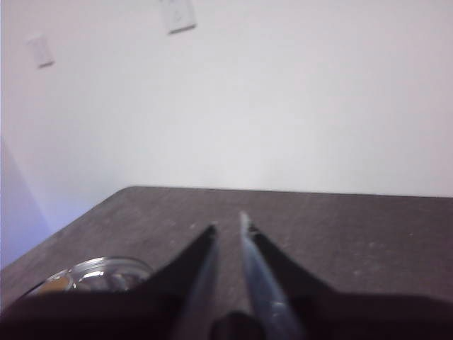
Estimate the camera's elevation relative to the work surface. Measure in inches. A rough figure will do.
It's 17 inches up.
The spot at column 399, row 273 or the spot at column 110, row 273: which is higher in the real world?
The spot at column 110, row 273 is higher.
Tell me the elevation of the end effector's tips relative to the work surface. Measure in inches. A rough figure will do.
I'd estimate 14 inches.
